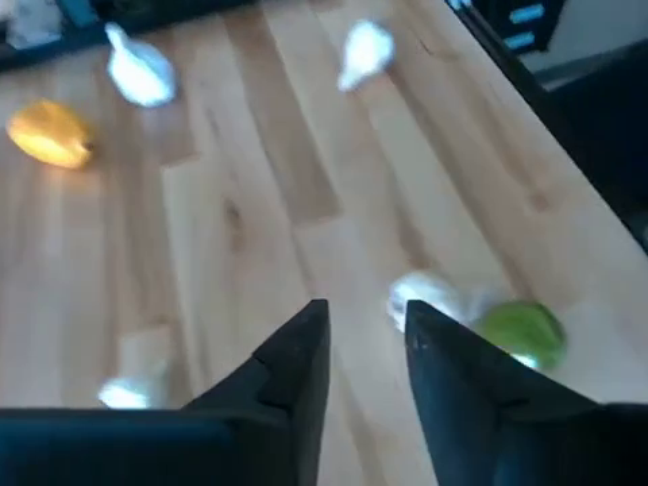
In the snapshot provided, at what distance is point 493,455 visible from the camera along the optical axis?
6.0 cm

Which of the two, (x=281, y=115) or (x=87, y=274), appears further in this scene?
(x=281, y=115)

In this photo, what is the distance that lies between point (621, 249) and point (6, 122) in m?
0.546

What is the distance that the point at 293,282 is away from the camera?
308 mm

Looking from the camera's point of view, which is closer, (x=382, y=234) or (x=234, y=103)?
(x=382, y=234)

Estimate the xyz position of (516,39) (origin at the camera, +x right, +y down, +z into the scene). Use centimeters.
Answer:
(27.8, -29.3, 62.4)

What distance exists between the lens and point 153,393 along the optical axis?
0.257m

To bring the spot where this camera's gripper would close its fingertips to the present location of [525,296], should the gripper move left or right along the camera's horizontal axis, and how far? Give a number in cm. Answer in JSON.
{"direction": "right", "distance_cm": 12.0}

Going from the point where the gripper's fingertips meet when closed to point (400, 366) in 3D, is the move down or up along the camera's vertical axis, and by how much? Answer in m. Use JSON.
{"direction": "down", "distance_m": 0.057}

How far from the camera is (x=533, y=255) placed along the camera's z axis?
0.971 ft

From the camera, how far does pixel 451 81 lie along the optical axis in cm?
38.9

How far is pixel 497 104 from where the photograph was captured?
0.368m

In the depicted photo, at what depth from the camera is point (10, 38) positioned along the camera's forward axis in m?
0.472

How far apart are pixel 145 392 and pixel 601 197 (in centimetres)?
33.3

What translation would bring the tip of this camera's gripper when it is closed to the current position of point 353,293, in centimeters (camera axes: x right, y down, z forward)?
(0.8, 1.4, 18.9)

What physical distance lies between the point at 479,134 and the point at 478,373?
32.4 centimetres

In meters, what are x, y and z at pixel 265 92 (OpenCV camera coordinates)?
(-0.055, -0.140, 0.410)

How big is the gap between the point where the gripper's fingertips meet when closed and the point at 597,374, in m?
0.215

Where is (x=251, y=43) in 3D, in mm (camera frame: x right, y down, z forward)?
(-74, -203, 448)

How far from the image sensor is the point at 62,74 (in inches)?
18.04

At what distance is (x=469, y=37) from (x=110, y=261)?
0.378 m

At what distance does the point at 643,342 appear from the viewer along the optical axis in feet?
0.850

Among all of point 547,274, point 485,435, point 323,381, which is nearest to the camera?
point 485,435

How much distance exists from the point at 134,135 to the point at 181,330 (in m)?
0.202

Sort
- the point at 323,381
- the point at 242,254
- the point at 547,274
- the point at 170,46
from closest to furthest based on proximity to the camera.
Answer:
the point at 323,381 → the point at 547,274 → the point at 242,254 → the point at 170,46

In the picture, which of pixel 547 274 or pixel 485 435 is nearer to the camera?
pixel 485 435
